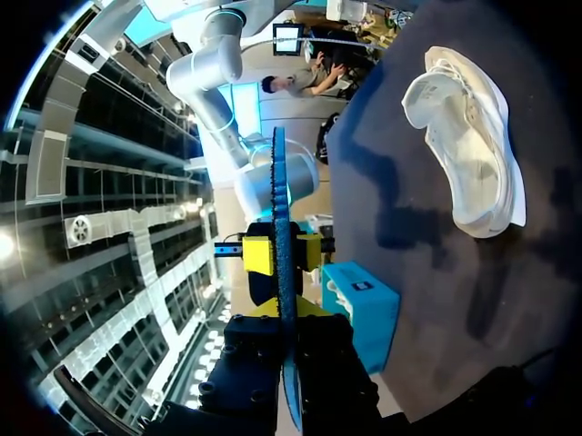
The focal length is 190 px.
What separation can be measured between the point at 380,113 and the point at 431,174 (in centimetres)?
25.7

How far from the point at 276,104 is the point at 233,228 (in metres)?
1.662

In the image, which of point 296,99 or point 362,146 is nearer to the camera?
point 362,146

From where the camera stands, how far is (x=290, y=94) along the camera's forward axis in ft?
5.805

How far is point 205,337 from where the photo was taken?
541.2cm

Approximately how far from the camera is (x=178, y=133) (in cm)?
551.8

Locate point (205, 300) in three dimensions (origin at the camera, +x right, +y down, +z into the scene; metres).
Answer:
(-3.236, 2.984, 6.458)

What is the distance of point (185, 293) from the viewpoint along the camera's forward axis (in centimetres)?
557.9

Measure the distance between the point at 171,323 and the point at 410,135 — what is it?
629.4cm

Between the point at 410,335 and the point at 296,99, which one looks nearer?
the point at 410,335

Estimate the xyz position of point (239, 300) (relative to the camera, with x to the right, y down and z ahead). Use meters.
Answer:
(-0.731, 1.143, 2.602)

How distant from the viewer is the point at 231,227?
2.513 metres

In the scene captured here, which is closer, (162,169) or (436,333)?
(436,333)

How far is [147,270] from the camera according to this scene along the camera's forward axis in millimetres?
3939

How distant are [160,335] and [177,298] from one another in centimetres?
148.0

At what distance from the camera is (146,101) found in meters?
3.803

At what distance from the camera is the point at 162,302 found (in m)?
4.190
